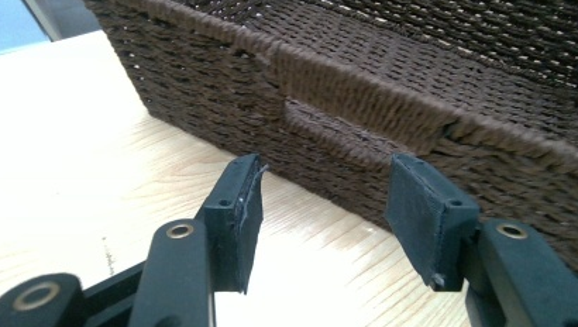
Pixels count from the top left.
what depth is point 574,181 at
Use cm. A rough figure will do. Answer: About 13 cm
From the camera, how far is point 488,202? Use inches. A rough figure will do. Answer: About 6 in
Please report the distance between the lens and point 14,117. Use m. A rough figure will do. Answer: About 0.27 m
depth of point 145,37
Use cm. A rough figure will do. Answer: About 20 cm
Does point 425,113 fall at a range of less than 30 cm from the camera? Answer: Yep
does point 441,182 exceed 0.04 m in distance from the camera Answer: Yep
